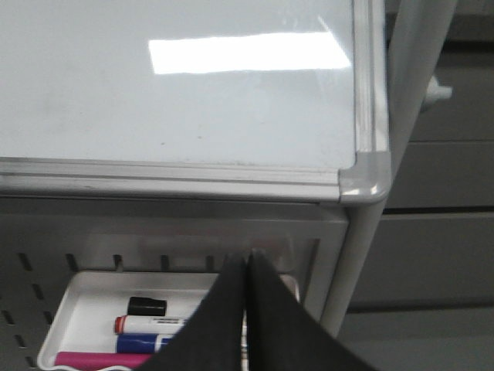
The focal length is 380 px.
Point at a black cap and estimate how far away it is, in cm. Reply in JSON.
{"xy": [146, 306], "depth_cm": 32.7}
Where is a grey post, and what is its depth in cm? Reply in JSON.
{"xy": [401, 115], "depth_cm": 23.4}
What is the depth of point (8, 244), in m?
0.316
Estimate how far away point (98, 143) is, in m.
0.226
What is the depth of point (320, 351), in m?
0.066
